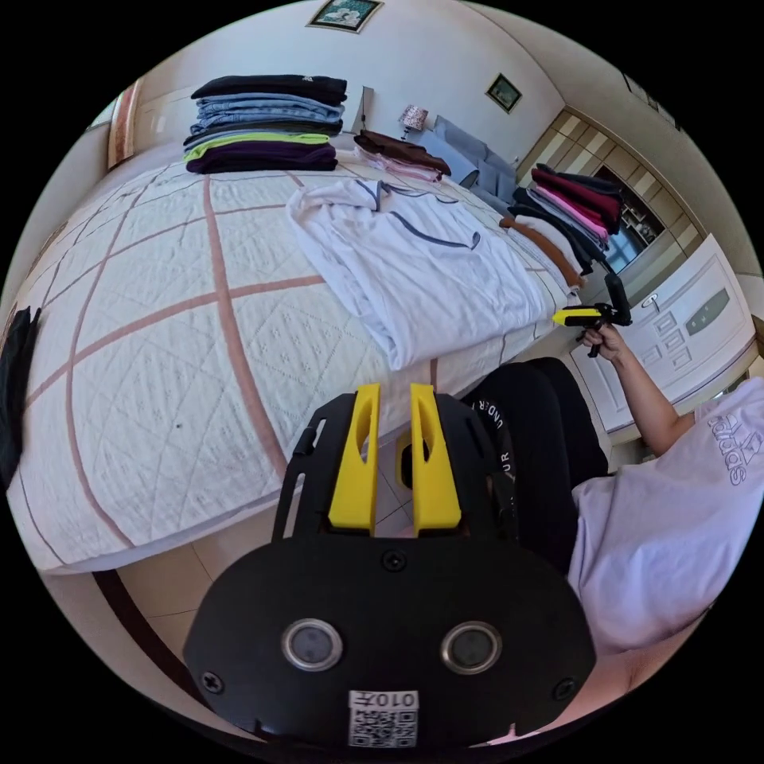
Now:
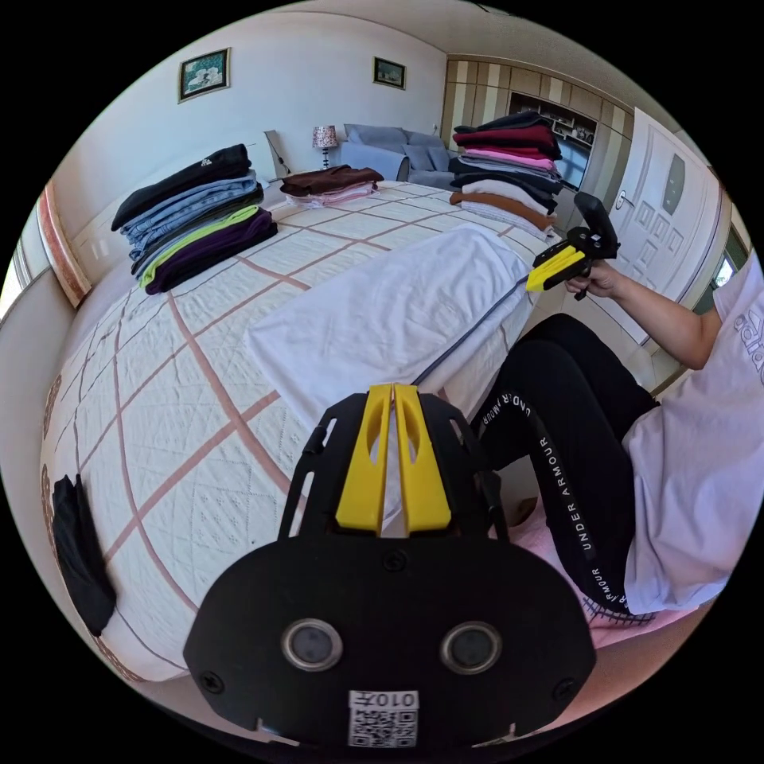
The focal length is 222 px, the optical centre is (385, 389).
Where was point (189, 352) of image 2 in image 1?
[202, 224]
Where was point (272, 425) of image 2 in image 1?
[257, 311]
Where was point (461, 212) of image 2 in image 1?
[504, 236]
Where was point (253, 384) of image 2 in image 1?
[255, 269]
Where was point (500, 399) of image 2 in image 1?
[477, 404]
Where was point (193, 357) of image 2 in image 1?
[205, 229]
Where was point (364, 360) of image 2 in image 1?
[375, 296]
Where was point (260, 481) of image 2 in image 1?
[217, 360]
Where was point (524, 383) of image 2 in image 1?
[506, 398]
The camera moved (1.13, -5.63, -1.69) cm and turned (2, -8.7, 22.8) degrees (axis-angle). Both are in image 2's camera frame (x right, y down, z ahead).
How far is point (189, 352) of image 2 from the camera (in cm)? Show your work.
In image 1: (202, 224)
Lens distortion: too large to triangulate
Depth: about 26.0 cm
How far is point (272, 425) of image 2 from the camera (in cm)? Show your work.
In image 1: (257, 311)
Lens distortion: too large to triangulate
Depth: about 21.0 cm
